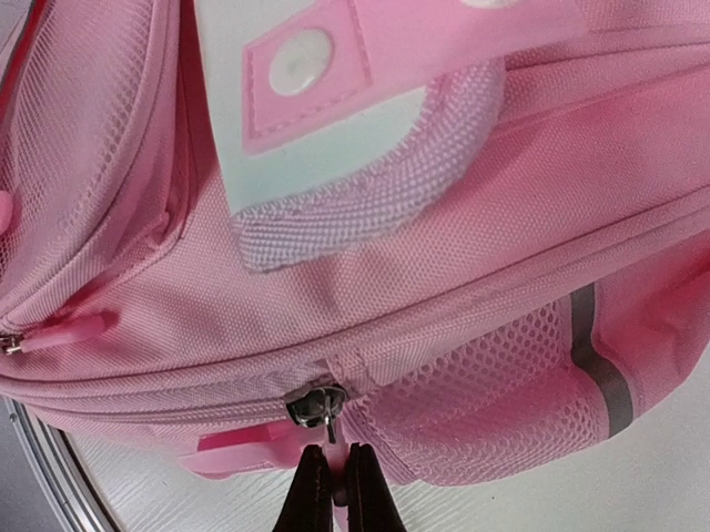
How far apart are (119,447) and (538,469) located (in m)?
0.320

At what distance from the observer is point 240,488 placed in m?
0.228

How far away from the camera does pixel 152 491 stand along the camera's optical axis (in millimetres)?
250

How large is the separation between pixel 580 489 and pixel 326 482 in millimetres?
183

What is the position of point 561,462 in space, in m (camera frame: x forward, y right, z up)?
(0.173, 0.121, -0.110)

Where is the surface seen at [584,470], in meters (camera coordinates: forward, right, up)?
(0.168, 0.135, -0.116)

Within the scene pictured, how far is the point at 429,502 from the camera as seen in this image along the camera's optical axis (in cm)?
19.2

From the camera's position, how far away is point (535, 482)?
0.576ft

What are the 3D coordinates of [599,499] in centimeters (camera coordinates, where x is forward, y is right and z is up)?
(16.1, 14.8, -13.6)

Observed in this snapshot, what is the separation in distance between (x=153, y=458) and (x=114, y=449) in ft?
0.170

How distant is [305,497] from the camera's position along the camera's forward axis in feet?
0.219

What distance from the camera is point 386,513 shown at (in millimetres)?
61

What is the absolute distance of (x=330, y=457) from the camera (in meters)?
0.082

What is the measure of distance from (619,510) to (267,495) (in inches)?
8.91

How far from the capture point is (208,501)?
0.769 ft

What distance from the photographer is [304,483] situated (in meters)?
0.071

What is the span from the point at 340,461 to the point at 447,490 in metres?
0.148
